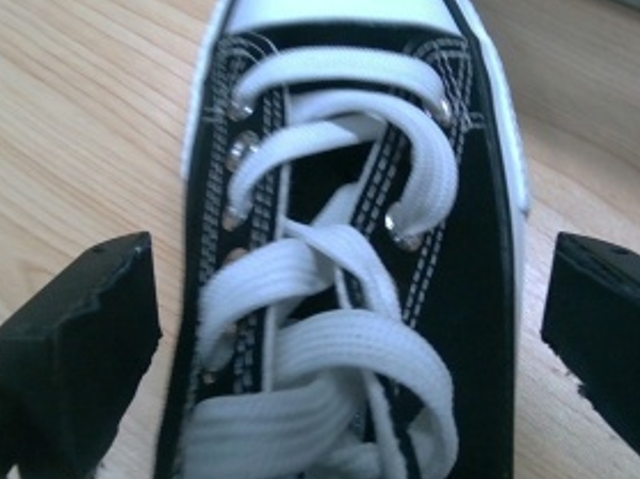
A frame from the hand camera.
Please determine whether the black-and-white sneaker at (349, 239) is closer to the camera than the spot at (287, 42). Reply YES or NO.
YES
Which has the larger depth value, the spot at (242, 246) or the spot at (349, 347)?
spot at (242, 246)
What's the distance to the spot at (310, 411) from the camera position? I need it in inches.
3.0
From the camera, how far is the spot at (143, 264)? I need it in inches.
3.5
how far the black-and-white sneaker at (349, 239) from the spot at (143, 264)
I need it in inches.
1.5
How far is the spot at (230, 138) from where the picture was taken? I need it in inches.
4.4
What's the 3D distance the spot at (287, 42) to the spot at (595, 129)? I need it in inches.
4.0
